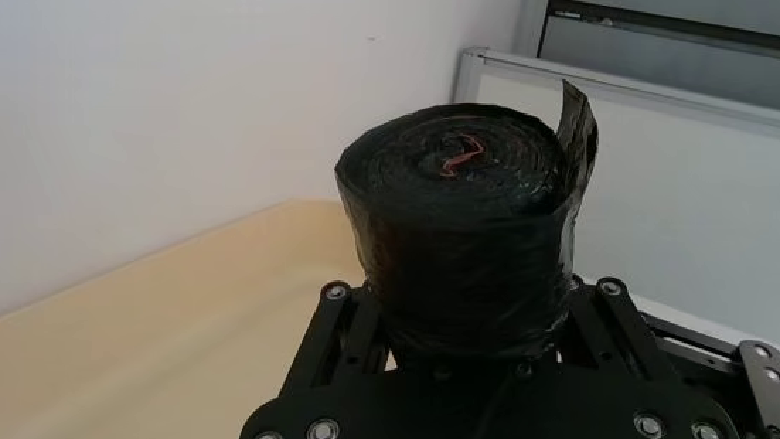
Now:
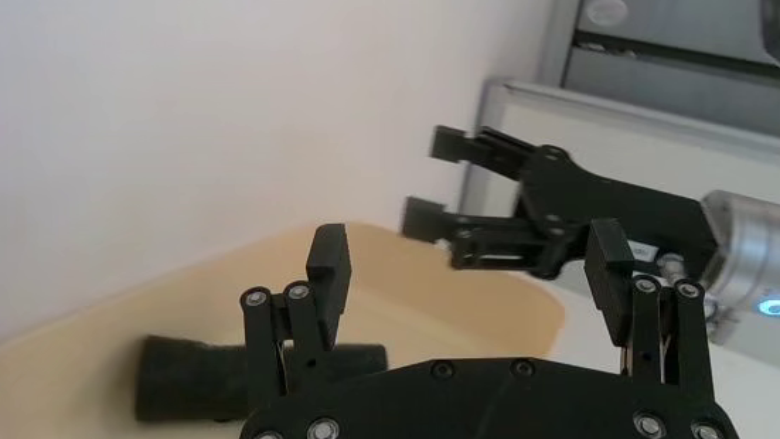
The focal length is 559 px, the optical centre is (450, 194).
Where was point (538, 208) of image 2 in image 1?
moved
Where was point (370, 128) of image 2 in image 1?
[339, 100]
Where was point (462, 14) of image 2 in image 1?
out of view
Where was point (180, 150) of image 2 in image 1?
[132, 127]
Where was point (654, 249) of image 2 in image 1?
moved
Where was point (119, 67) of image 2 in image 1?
[57, 38]
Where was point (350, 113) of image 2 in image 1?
[317, 86]
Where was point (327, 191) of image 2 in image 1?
[296, 167]
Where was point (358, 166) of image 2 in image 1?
[328, 140]
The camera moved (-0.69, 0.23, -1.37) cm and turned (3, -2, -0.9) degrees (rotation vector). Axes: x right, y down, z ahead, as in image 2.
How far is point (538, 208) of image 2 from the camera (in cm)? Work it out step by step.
Match in image 1: it moved, so can't triangulate
Estimated depth ≈ 27.0 cm
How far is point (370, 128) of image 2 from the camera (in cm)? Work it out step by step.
Match in image 1: (339, 100)
Lens distortion: small
With the camera's turn undone = (339, 100) rotated by (-3, 2, 0.9) degrees = (361, 129)
Shift in x = 361 − 370 = -9 px, too small to triangulate
Estimated depth ≈ 59.7 cm
